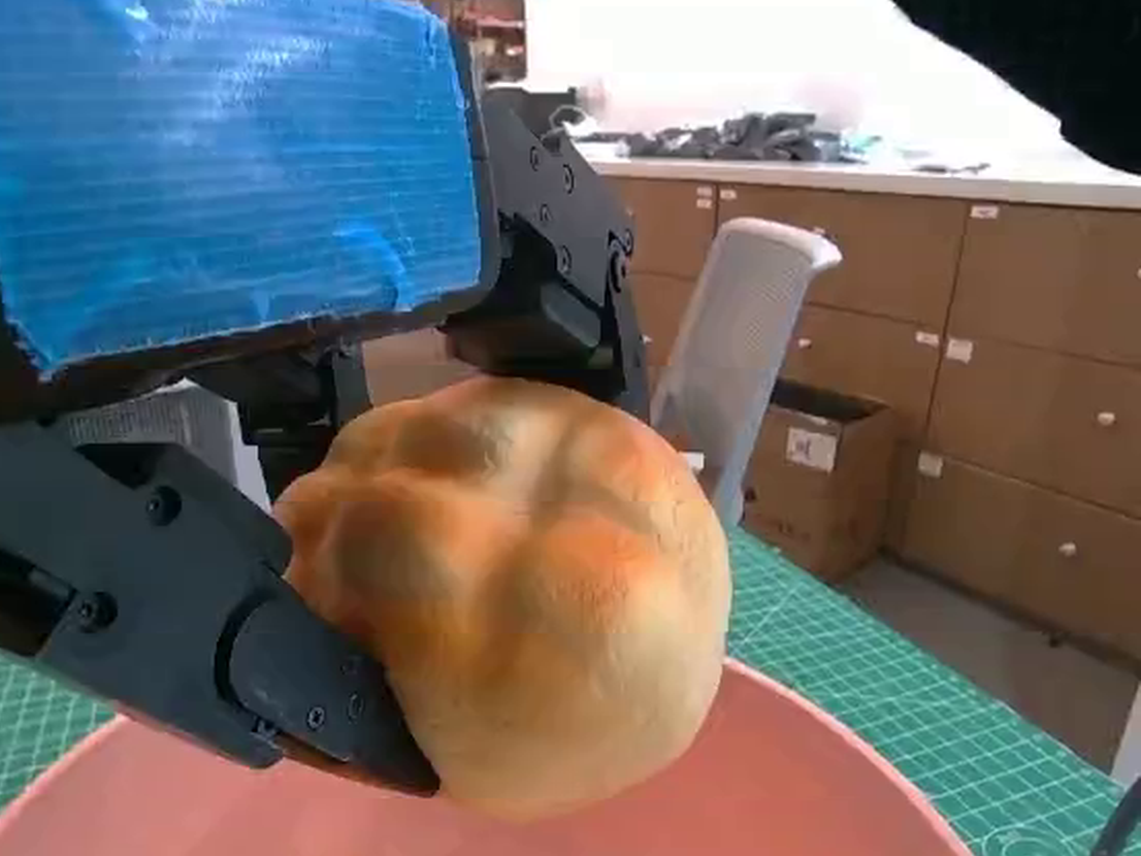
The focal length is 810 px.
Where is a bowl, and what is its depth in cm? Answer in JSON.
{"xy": [780, 826], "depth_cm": 20.4}
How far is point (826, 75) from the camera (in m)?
2.186
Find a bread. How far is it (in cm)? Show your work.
Location: (510, 539)
Edge pixels: (390, 681), (685, 464)
Apparent span = √((685 − 390)² + (681 − 464)²) = 366 px
Actual span ≈ 5.8 cm
Distance from the camera = focal length × actual span ÷ apparent span = 810 × 5.8 ÷ 366 = 12.8 cm
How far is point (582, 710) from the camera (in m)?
0.112
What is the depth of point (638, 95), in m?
2.797
